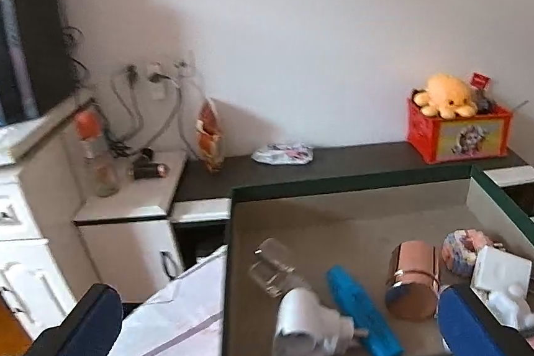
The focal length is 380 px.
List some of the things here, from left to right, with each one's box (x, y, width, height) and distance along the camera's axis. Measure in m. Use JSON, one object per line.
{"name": "clear glass bottle", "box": [75, 109, 45, 89], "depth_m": 1.059}
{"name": "clear glass bottle", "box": [249, 238, 62, 60], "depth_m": 0.318}
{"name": "rose gold cylinder", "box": [385, 240, 55, 82], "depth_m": 0.275}
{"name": "red toy box", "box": [406, 95, 107, 68], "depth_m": 1.138}
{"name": "orange octopus plush toy", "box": [413, 74, 64, 46], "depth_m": 1.103}
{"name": "white charger", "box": [471, 246, 62, 53], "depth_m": 0.286}

